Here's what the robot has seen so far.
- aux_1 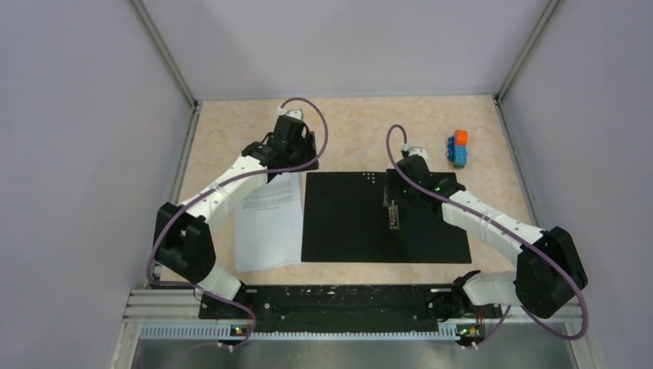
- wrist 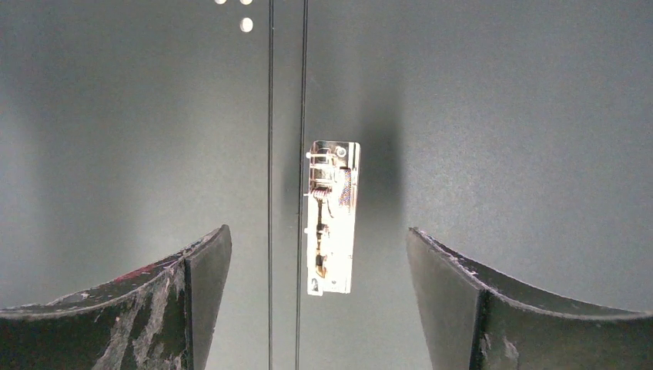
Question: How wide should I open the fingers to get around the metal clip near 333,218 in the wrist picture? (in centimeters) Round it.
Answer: 3 cm

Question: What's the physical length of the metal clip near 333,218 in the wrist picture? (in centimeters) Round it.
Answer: 10 cm

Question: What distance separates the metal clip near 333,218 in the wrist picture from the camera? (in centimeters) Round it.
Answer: 22 cm

